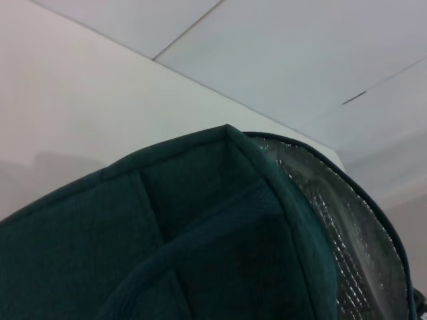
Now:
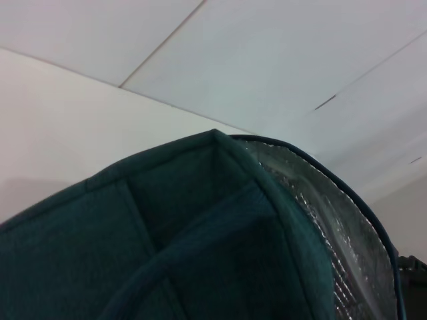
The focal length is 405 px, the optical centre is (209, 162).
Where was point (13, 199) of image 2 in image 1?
[45, 151]
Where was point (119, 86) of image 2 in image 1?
[153, 59]
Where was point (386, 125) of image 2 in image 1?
[412, 129]
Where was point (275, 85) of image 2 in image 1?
[305, 74]
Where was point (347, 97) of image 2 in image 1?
[376, 95]
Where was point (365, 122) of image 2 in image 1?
[392, 123]
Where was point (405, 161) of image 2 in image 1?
out of view
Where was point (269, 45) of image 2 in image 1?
[304, 33]
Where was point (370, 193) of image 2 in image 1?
[387, 198]
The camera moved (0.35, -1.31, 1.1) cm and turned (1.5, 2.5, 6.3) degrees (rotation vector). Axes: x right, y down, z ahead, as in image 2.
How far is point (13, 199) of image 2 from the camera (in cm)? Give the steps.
Same point in image 1: (45, 151)
Lens distortion: small
Corrected for the turn = (45, 151) rotated by (-1.5, -2.5, -6.3) degrees = (24, 181)
Parallax in y = 181 - 199 = -18 px
Pixels from centre = 181 - 162 = 19 px
Depth = (focal length · move down - pixels from centre · move ahead) / parallax = (405 · (-1.31) - 19 · 1.1) / (-18) = (-530.55 - 20.9) / (-18) = -551.45 / (-18) = 30.6 cm
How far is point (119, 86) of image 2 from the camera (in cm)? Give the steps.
Same point in image 1: (153, 59)
Lens distortion: small
Corrected for the turn = (153, 59) rotated by (-1.5, -2.5, -6.3) degrees = (125, 77)
Parallax in y = 77 - 86 = -9 px, too small to triangulate
Depth ≈ 49.8 cm
